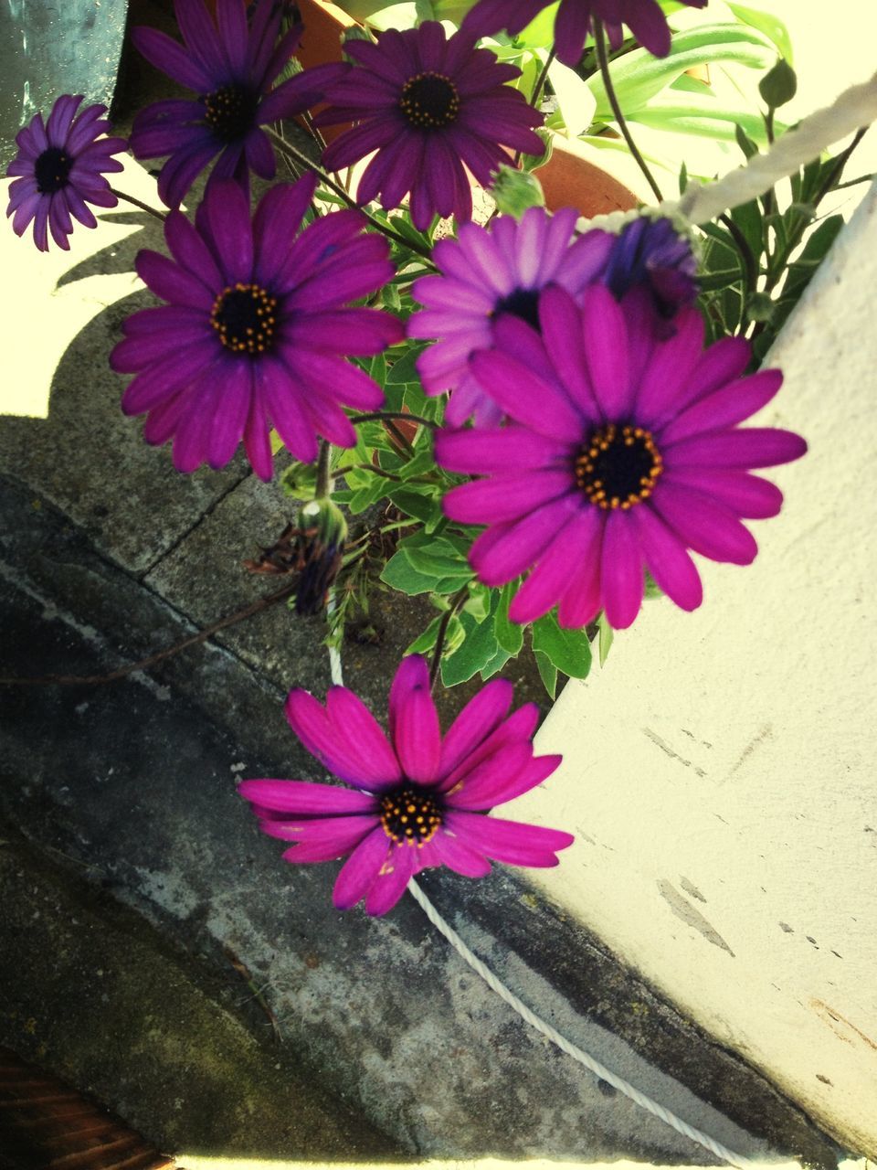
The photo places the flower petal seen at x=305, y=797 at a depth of 25.2 cm.
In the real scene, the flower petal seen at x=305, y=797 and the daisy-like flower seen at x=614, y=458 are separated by 9.1 cm, point to point.
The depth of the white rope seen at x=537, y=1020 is 39.7 cm.
